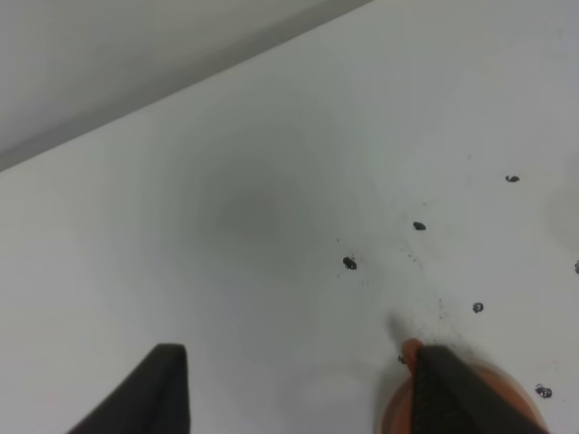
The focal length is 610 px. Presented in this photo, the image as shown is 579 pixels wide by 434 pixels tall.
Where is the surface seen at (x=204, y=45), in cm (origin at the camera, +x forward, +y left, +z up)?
(53.7, 7.5, 15.1)

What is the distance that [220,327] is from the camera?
43.7 cm

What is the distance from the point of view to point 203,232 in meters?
0.466

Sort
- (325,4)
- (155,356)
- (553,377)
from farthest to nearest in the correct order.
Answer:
(325,4) > (553,377) > (155,356)

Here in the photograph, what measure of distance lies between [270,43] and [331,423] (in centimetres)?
34.3

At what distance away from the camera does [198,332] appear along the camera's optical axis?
437mm

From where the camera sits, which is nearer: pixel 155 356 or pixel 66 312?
pixel 155 356

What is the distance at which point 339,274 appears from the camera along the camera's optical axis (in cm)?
44.3

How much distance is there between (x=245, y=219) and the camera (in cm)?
46.6

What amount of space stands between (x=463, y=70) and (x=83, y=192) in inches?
12.63

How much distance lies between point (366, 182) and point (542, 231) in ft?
0.427

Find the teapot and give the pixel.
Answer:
(395, 427)

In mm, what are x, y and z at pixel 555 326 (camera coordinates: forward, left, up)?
(415, -179, -74)

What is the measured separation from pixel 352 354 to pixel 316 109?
0.651ft

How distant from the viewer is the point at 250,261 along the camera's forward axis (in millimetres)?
453

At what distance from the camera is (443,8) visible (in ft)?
1.708

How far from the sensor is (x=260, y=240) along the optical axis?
459mm
